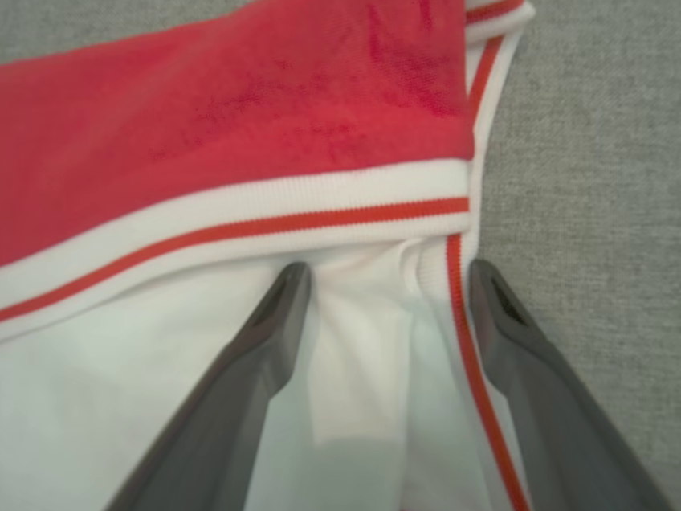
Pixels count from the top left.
Q1. In the actual world, the surface at <473, 165> is how far from the surface at <155, 71>? (Unit: millimetres) Leave out the unit.
A1. 87

Q2. Where along the depth axis is the surface at <297, 452>, counting from the camera? (Unit: millimetres) Leave out the unit.
A2. 98

Q3. How far is the surface at <244, 159> from me, looking through this camera? (Unit: millimetres) Leave out the unit.
A3. 94

Q4. How far from the camera would you say the surface at <464, 321> is? (Unit: millimetres) Leave out the unit.
A4. 93

Q5. Estimate how far from the lens the surface at <155, 71> is. (Unit: millimetres) Leave out the unit.
A5. 107

Q6. How far does the surface at <288, 414> lie from the point of view of this shot? (Unit: millimetres) Leave out the unit.
A6. 100

